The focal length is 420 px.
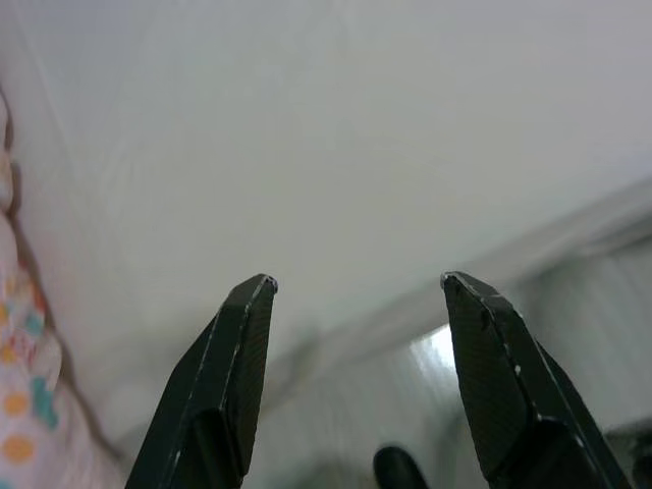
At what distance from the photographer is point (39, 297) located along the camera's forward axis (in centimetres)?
31.0

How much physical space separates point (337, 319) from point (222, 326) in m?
0.21

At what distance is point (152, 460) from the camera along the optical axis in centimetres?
6.1

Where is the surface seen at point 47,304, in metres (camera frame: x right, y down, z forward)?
(-0.224, 0.052, 0.327)

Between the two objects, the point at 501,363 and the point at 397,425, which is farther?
the point at 397,425

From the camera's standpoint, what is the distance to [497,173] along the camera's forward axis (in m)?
0.28

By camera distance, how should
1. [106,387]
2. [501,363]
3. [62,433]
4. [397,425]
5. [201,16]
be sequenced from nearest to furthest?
[501,363]
[62,433]
[106,387]
[201,16]
[397,425]

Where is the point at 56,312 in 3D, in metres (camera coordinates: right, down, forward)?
(-0.214, 0.058, 0.323)

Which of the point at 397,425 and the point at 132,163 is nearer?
the point at 132,163

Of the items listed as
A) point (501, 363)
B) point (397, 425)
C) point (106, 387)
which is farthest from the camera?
point (397, 425)

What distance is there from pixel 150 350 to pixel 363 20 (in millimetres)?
307

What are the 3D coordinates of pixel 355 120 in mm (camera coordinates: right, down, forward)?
(21, -89, 308)

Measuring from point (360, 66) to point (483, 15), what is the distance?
4.06 inches

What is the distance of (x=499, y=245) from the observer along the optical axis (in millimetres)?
273

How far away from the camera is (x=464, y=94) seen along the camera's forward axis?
0.986ft

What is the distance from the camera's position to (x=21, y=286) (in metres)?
0.29

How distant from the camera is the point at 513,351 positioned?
7.6cm

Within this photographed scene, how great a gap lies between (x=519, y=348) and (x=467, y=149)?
0.24 metres

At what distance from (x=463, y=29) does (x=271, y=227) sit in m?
0.21

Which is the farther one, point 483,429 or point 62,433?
point 62,433

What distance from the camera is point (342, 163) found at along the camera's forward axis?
29.9cm

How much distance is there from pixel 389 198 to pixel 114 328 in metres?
0.23

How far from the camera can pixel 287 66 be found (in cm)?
33.4
